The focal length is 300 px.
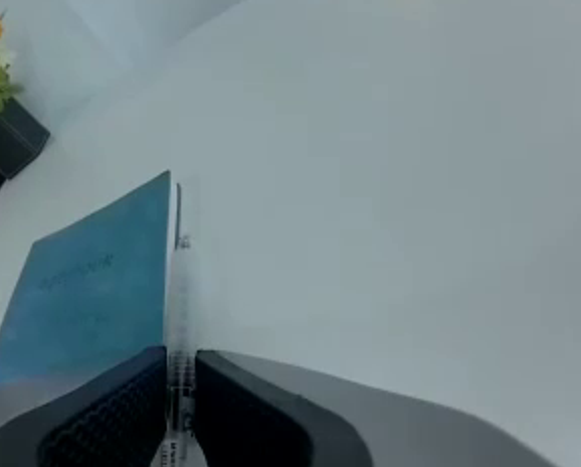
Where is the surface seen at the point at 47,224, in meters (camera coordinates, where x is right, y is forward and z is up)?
(-0.222, 0.220, 0.003)

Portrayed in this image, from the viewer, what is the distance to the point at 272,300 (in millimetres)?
119

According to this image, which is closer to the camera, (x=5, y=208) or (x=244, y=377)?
(x=244, y=377)

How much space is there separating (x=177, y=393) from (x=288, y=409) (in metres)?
0.05

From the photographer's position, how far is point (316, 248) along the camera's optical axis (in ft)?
0.41

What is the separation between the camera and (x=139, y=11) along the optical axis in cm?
37.1

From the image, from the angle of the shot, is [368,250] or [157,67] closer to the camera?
[368,250]

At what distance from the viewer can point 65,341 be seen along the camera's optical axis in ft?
0.39

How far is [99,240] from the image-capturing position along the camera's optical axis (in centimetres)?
14.7

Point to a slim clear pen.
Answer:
(179, 357)

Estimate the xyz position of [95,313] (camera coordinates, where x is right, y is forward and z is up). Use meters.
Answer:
(-0.089, 0.123, -0.041)

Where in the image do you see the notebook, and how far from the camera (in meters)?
(75, 282), 0.132 meters

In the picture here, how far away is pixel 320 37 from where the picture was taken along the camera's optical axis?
22.3 centimetres

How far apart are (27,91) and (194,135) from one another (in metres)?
0.48

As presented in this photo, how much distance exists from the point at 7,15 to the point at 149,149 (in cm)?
44.3

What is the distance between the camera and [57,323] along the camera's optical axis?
12.3 centimetres

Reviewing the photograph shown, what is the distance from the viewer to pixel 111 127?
291 mm

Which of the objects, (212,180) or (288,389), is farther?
(212,180)

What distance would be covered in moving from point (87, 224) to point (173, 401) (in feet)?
0.41
